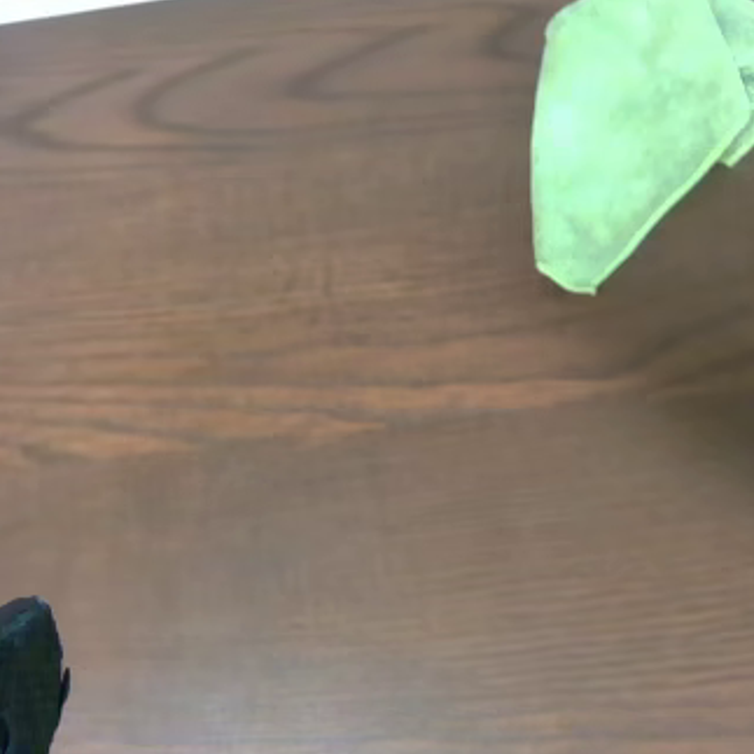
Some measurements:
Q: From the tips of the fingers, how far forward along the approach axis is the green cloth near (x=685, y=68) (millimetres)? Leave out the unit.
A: 391
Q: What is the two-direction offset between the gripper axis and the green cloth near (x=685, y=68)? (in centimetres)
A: right: 15.0; up: 5.3
